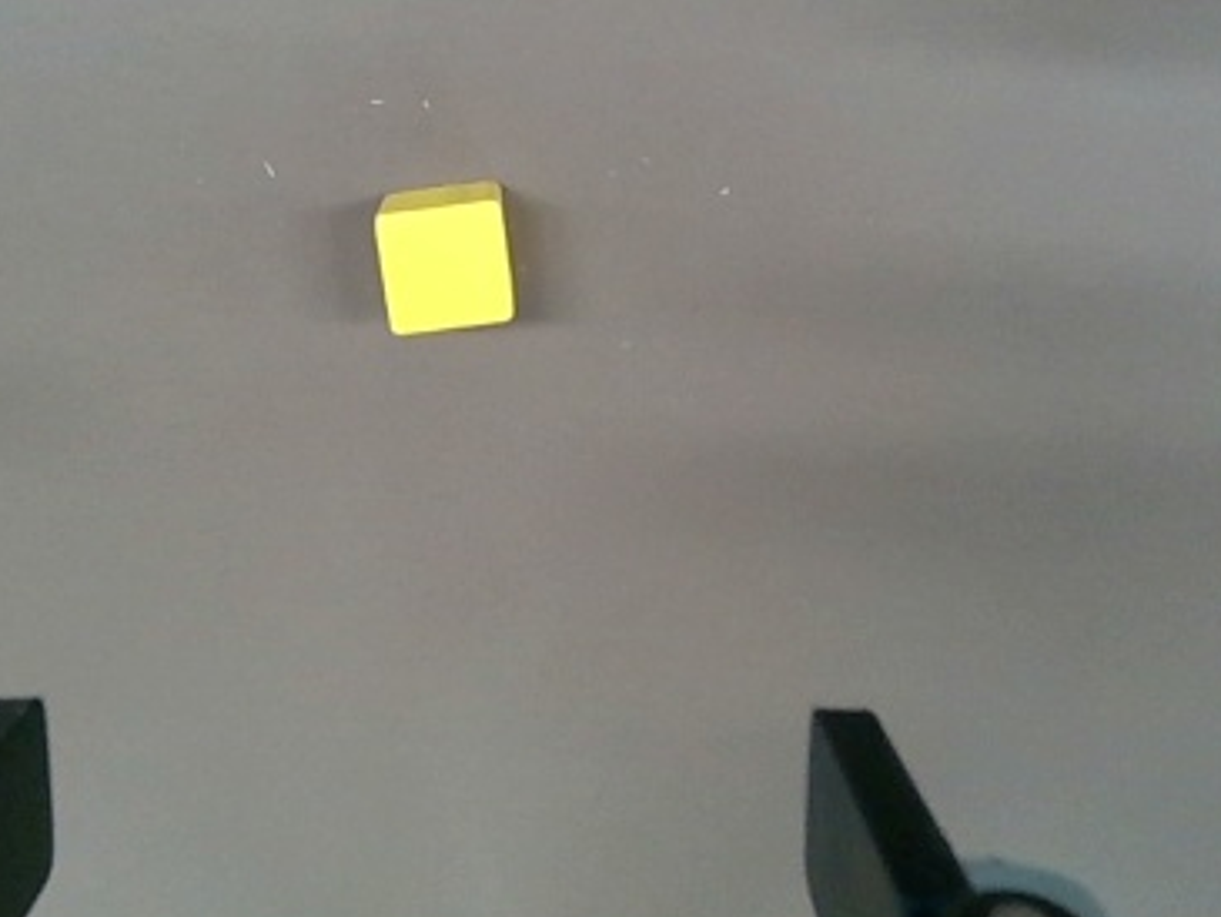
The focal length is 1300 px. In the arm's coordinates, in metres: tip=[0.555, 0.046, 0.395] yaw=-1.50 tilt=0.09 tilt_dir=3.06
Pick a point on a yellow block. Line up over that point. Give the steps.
Yellow block: pixel (439, 232)
Spot straight below the gripper: (501, 240)
Gap right in the picture ≈ -0.024 m
Gap up in the picture ≈ 0.003 m
Picture right, in the arm's axes = (cos(yaw), sin(yaw)) = (cos(-1.50), sin(-1.50)) = (0.071, -0.997)
Picture up, in the arm's axes = (-sin(yaw), cos(yaw)) = (0.997, 0.071)
Move = gap right * picture right + gap up * picture up = -0.024 * (0.071, -0.997) + 0.003 * (0.997, 0.071) = (0.001, 0.024) m
Target = tip + move = (0.555, 0.046) + (0.001, 0.024) = (0.556, 0.070) m
Length of the move = sqrt(0.001^2 + 0.024^2) = 0.024 m
Lined up to begin with (within 0.02 m)? 0.024 >= 0.02, so no
